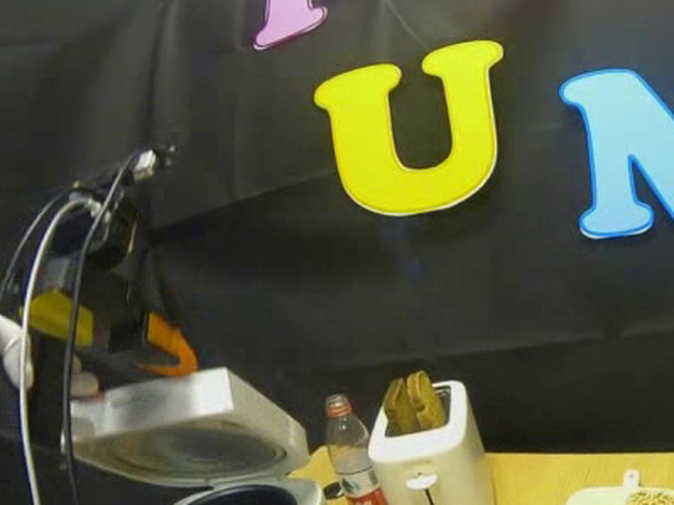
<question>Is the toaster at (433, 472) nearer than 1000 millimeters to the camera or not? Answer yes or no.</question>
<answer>yes</answer>
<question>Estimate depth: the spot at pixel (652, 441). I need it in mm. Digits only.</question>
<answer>699</answer>
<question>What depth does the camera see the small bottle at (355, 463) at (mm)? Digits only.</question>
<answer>634</answer>
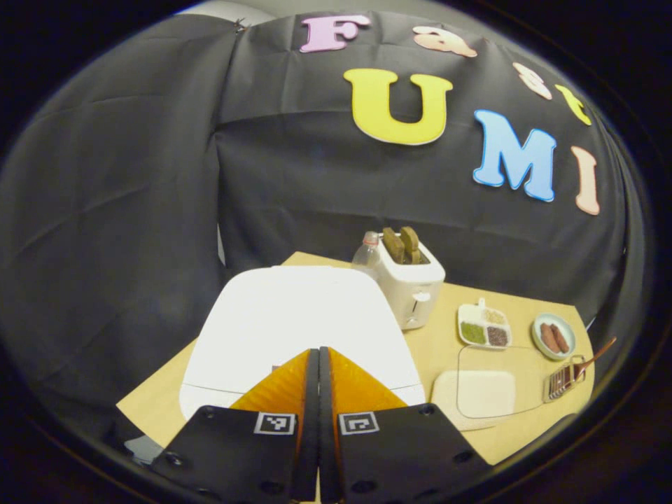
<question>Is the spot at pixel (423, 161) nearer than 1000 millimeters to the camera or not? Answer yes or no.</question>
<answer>yes</answer>
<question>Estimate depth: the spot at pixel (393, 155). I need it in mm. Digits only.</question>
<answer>648</answer>
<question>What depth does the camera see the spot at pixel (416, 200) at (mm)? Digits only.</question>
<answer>701</answer>
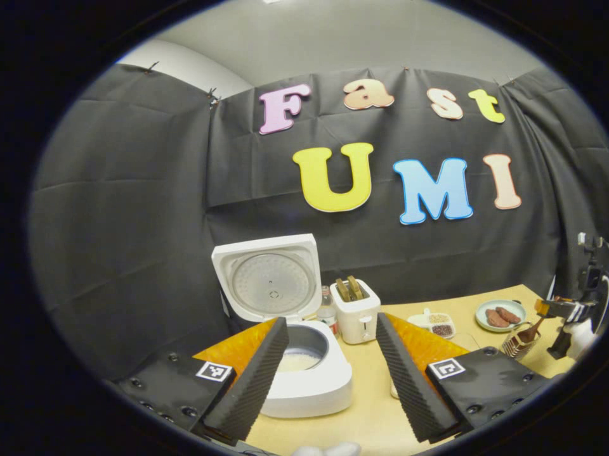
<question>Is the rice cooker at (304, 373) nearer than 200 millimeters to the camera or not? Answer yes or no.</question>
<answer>no</answer>
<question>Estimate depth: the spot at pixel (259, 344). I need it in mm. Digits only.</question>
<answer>101</answer>
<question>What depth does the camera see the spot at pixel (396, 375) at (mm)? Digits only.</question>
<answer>72</answer>
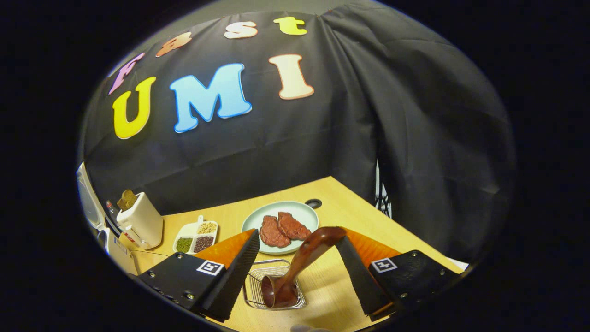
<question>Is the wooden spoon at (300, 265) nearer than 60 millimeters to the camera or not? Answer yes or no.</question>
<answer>no</answer>
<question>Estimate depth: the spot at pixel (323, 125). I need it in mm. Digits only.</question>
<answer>638</answer>
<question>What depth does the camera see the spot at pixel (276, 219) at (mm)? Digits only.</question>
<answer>384</answer>
